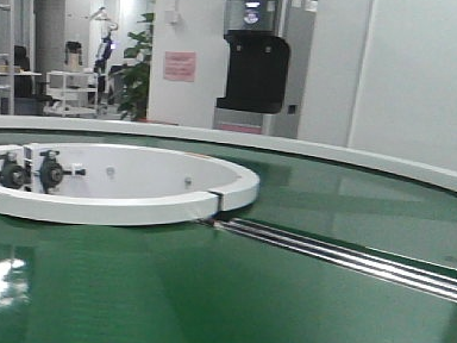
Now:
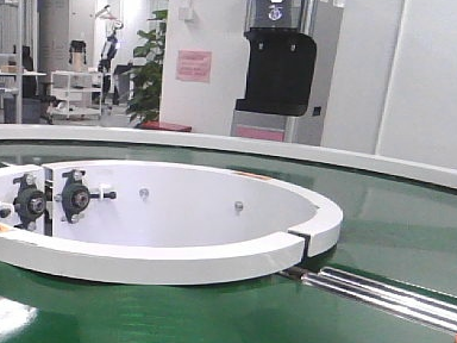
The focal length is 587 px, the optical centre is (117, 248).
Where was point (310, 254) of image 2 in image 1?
[224, 208]
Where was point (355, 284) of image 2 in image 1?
[255, 229]
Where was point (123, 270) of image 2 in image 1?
[73, 214]
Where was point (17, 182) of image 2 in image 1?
[1, 159]
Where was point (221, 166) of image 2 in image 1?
[179, 150]
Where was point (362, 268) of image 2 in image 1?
[265, 219]
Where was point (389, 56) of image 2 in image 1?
[359, 57]
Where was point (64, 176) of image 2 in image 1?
[42, 155]
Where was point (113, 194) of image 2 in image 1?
[84, 171]
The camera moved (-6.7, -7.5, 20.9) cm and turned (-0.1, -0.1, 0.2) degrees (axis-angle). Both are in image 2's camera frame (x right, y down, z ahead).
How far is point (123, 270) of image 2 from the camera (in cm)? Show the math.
Same point in image 1: (73, 214)
Lens distortion: small
Without the rotation = (73, 214) rotated by (0.1, 0.1, -0.2) degrees = (74, 213)
Shift in y = 213 - 270 = -57 px
Pixels from centre = 213 - 248 = -35 px
Depth = (focal length * move down - pixels from centre * move ahead) / shift = (587 * (-7.5) - (-35) * 20.9) / (-57) = (-4402.5 - (-731.5)) / (-57) = -3671 / (-57) = 64.4 cm
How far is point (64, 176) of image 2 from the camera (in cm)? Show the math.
Same point in image 1: (42, 155)
Lens distortion: small
Without the rotation = (42, 155) rotated by (0.1, 0.1, -0.2) degrees = (43, 154)
Shift in y = 154 - 176 = -22 px
Pixels from centre = 154 - 248 = -94 px
Depth = (focal length * move down - pixels from centre * move ahead) / shift = (587 * (-7.5) - (-94) * 20.9) / (-22) = (-4402.5 - (-1964.6)) / (-22) = -2437.9 / (-22) = 110.8 cm
